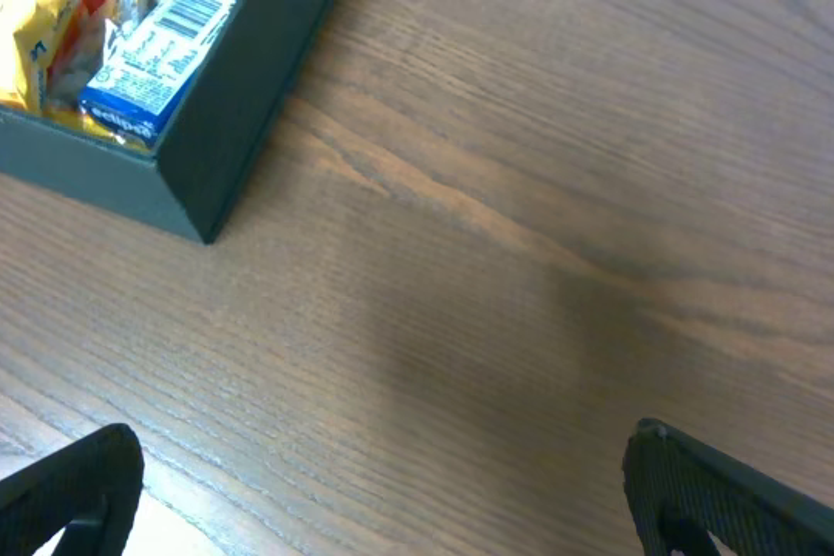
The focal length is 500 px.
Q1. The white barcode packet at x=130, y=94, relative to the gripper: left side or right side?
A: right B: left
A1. B

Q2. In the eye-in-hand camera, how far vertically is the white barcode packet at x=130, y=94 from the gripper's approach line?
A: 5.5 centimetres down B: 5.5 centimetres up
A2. B

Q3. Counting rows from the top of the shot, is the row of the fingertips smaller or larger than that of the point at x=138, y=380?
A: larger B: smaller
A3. A

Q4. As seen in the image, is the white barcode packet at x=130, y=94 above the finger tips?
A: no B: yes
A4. B

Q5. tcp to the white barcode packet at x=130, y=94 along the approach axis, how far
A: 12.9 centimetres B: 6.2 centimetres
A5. A

